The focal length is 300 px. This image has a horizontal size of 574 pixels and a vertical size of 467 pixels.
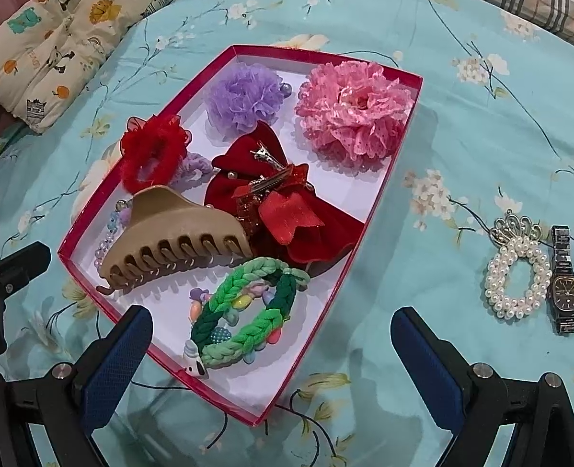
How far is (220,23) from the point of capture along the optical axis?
334 millimetres

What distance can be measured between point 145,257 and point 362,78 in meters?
0.202

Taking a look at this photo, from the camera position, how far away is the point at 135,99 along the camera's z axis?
31.4 centimetres

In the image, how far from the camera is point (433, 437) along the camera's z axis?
122 mm

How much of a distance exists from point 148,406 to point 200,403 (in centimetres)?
3.9

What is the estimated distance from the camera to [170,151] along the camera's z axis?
203 mm

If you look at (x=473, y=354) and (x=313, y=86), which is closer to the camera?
(x=473, y=354)

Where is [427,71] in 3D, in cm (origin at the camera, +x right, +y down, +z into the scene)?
(14.8, -16.4, 24.6)

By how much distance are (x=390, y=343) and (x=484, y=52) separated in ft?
1.064

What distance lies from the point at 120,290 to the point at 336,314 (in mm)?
160

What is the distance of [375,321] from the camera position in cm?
16.8

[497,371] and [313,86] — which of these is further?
[313,86]

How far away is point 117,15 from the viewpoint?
1.233 feet

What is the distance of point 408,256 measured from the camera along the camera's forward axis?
18.3 centimetres

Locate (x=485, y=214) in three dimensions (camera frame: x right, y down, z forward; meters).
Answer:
(0.153, -0.013, 0.189)

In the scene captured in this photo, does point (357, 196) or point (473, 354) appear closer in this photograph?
point (473, 354)

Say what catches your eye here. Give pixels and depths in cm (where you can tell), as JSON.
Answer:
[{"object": "purple flower", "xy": [246, 97], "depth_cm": 23.1}, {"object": "green braided band", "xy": [249, 312]}, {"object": "red-rimmed box", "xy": [383, 175]}, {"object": "wristwatch", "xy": [565, 284]}, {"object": "pearl ring", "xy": [517, 278]}, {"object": "animal-print pillow", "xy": [71, 24], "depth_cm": 34.0}]

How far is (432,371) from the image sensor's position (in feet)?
0.250
